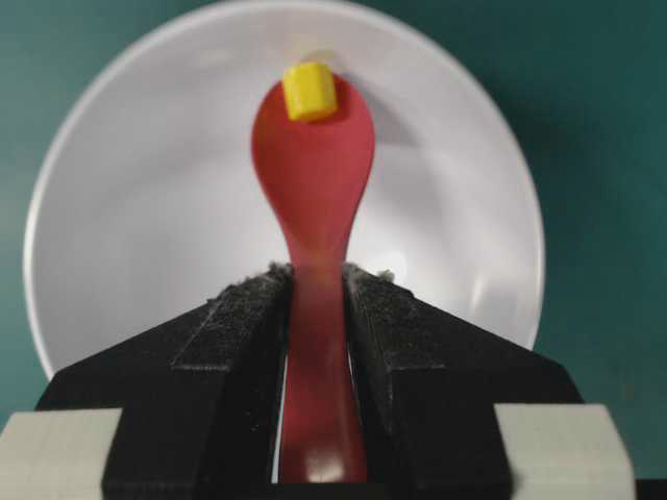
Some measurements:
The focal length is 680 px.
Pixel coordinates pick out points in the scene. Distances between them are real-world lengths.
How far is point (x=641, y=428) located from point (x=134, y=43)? They're about 24.8cm apart.
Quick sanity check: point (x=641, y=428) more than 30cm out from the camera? No.
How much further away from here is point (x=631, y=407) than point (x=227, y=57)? The gap is 4.5cm.
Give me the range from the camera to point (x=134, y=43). The depth is 27.4cm.
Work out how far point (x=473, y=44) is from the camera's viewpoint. Approximately 26.2cm.
